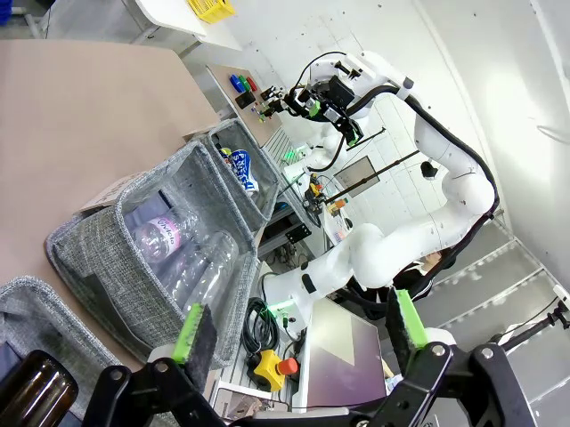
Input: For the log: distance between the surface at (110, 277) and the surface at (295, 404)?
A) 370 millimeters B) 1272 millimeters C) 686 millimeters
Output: C)
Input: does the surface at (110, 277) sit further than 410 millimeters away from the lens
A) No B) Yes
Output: A)
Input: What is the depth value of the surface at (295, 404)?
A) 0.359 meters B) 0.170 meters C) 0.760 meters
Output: C)
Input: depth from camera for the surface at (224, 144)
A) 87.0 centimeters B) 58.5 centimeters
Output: A)
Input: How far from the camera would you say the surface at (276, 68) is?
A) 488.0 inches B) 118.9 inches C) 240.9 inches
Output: B)
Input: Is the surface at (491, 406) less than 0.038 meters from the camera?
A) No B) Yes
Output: A)
